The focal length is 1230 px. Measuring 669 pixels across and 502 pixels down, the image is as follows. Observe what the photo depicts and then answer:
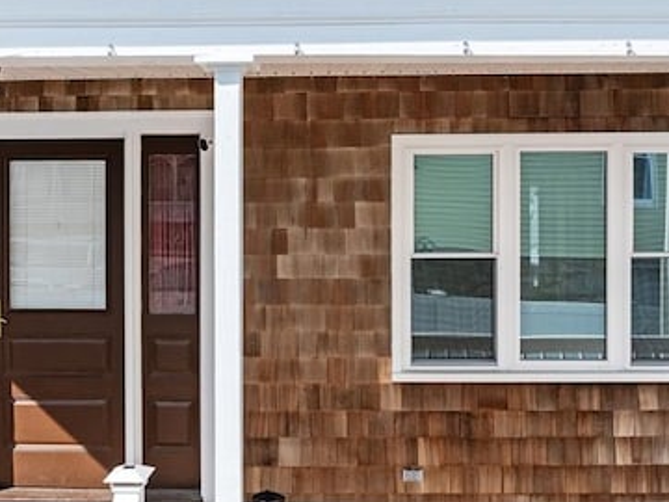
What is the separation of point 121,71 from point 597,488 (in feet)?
10.8

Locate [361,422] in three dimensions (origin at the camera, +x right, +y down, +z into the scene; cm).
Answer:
(14, 91, 655)

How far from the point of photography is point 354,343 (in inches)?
256

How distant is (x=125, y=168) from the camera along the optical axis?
6616mm

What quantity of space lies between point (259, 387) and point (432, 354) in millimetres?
936

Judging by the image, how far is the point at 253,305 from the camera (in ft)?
21.4

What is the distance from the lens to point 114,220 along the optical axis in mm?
6659

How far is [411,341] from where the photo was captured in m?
6.56

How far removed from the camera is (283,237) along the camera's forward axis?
6495mm

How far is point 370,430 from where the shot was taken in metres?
6.55

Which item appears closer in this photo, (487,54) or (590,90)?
(487,54)

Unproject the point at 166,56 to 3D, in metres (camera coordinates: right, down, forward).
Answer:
(-0.62, -0.72, 4.55)

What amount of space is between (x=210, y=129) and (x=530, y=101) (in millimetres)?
1691

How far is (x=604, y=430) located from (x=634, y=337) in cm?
52

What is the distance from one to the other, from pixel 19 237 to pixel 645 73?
344cm

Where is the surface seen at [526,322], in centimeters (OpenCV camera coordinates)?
(102, 38, 660)

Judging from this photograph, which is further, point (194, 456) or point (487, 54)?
point (194, 456)

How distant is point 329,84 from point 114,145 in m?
1.22

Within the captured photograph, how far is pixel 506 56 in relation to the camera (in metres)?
4.55

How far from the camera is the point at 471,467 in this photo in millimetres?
6564

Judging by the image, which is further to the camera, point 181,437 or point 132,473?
point 181,437
